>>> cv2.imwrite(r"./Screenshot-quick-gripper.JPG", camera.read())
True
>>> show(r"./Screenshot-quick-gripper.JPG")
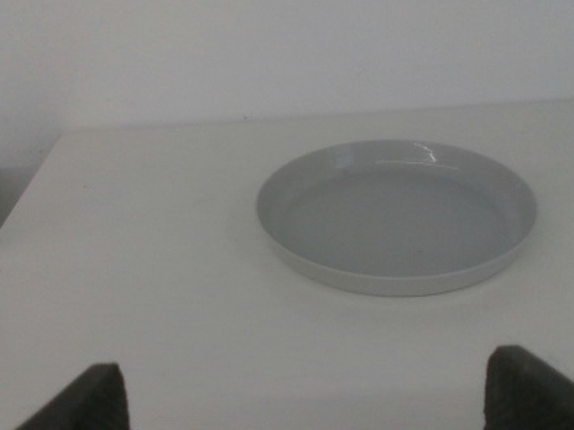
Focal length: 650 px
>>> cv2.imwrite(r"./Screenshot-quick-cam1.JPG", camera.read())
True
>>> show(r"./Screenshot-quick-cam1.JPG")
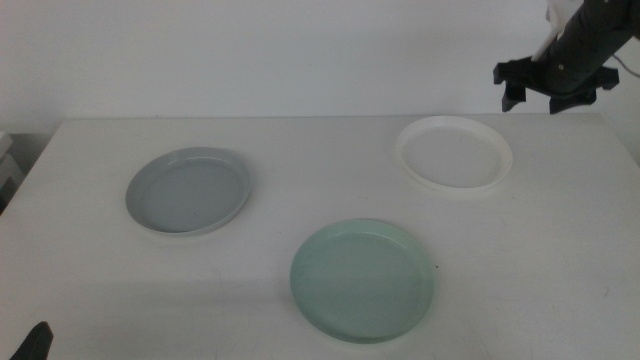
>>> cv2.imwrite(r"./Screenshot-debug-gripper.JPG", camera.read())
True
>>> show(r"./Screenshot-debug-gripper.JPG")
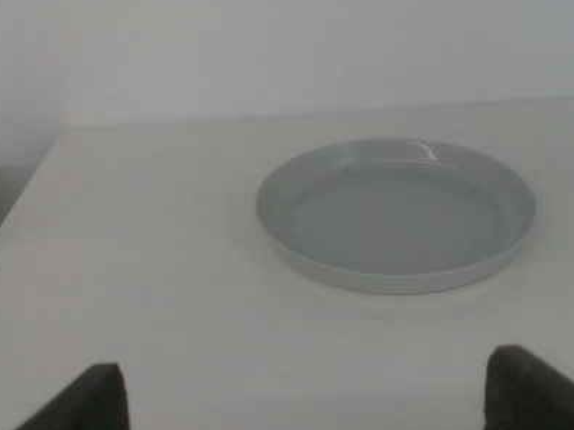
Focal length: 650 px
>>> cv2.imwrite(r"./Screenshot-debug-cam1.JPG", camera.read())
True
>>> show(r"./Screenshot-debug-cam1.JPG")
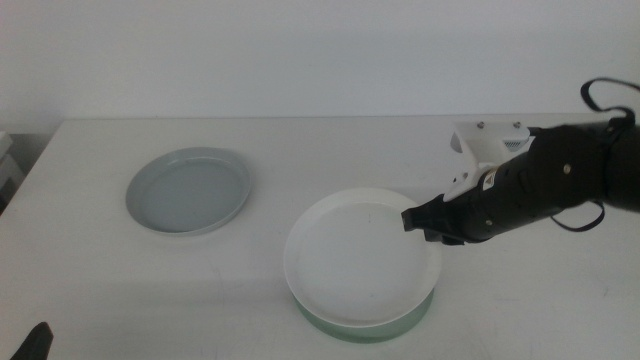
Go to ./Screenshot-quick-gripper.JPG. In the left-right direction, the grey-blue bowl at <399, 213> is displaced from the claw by 74 mm right.
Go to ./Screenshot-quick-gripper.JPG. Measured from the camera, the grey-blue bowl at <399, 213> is 467 mm away.
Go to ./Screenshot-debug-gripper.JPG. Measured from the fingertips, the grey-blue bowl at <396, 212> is 357 mm away.
